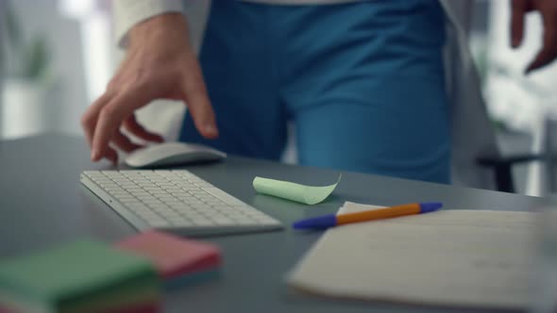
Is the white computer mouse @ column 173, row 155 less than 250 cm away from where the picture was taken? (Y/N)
Y
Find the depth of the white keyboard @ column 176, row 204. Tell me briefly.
Estimated at 86.0 cm.
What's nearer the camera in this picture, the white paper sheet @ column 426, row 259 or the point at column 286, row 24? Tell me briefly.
The white paper sheet @ column 426, row 259, it seems.
